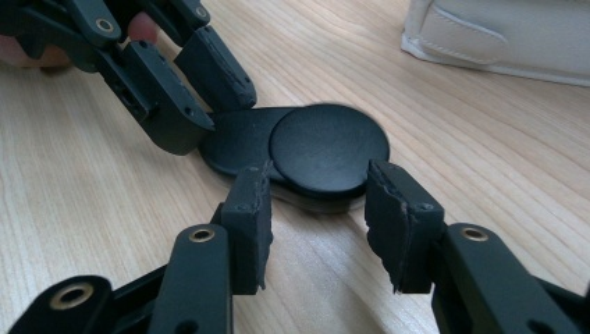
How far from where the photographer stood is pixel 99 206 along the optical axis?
12.3 cm

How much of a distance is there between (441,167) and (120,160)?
5.66 inches

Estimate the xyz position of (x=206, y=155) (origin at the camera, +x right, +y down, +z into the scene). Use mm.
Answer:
(-32, -4, 111)

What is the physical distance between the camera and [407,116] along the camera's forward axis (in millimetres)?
151

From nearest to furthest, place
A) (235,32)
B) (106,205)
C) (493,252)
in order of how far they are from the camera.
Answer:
(493,252) < (106,205) < (235,32)

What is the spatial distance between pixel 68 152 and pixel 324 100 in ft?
0.412

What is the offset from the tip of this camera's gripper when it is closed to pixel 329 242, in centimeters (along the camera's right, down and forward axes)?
(0.4, 2.2, 0.1)

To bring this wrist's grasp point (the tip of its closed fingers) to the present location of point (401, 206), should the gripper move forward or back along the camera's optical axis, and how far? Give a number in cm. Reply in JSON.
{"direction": "back", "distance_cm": 4.3}

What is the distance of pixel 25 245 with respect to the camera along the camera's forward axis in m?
0.114

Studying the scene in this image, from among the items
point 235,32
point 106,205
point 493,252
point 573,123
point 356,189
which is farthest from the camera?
point 235,32

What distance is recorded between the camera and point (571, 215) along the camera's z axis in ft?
0.388

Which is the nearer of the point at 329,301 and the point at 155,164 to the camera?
the point at 329,301

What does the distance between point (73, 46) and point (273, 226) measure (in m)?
0.091

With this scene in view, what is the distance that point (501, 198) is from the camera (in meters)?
0.123

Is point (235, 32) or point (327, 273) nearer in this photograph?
point (327, 273)

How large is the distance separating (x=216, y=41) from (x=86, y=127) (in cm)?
7.9

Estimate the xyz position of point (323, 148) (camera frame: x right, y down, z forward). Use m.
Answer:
(0.010, -0.006, 0.101)

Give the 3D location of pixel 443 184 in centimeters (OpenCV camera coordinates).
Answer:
(6.3, 0.7, 12.7)

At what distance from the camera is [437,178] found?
0.129 meters

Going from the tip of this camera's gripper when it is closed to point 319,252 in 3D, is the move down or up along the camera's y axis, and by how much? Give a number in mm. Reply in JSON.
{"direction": "down", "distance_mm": 25}

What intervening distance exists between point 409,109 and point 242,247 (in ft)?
0.397

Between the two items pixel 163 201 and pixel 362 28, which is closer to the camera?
pixel 163 201

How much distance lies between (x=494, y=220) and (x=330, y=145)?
7.3 centimetres

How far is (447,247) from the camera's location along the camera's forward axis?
2.51 inches

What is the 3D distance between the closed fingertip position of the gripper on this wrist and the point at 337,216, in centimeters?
1.7

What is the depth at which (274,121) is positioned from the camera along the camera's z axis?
0.377 ft

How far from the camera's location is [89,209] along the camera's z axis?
123mm
